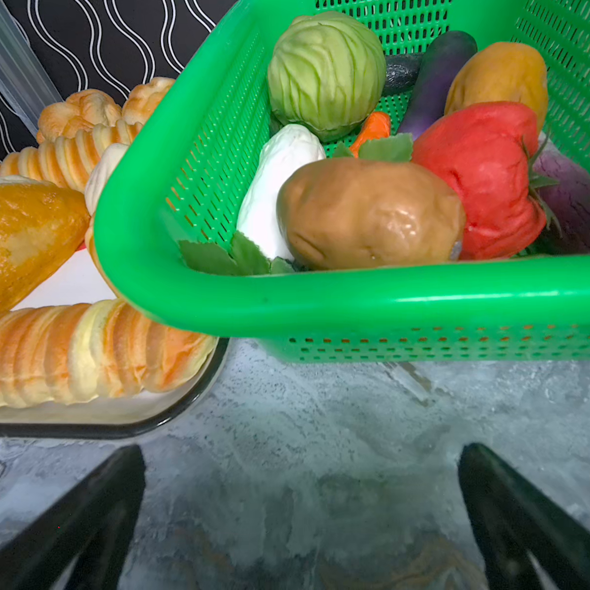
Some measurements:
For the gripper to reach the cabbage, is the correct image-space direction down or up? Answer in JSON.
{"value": "up"}
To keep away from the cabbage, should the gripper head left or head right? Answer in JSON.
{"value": "left"}
